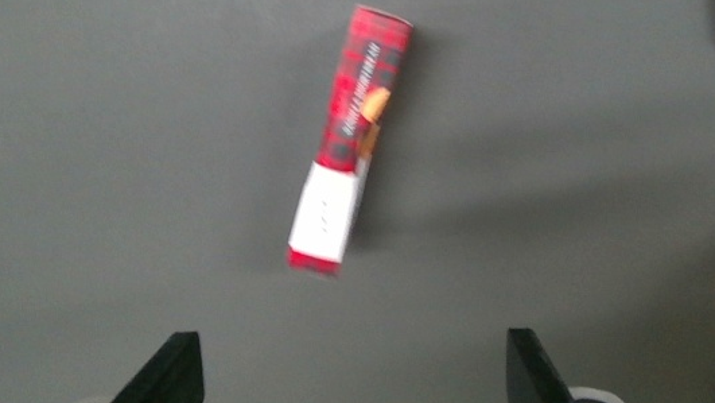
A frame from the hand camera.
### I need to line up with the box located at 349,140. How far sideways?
0.016 meters left

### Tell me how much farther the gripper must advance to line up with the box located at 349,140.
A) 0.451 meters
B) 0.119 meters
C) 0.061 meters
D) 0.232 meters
D) 0.232 meters

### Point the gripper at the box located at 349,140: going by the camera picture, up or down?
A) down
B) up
B) up

